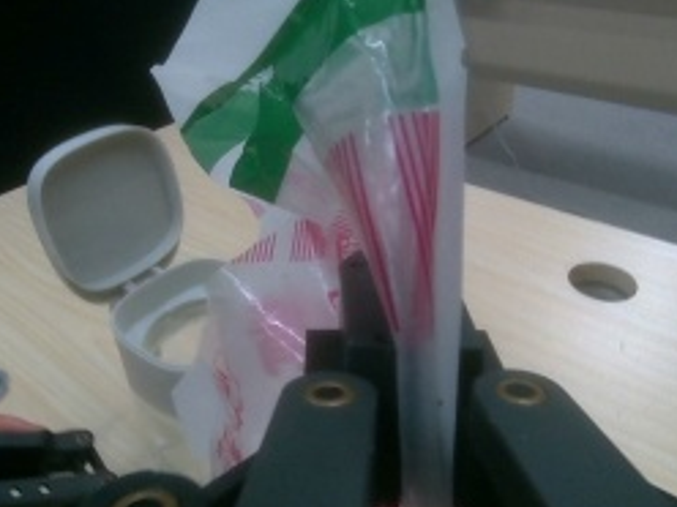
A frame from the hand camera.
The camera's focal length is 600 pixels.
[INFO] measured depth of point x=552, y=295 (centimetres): 44.1
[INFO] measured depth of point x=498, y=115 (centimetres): 207.9
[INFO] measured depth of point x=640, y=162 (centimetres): 183.9
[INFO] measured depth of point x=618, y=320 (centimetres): 41.6
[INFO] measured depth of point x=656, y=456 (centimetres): 32.6
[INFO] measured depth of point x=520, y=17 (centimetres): 152.9
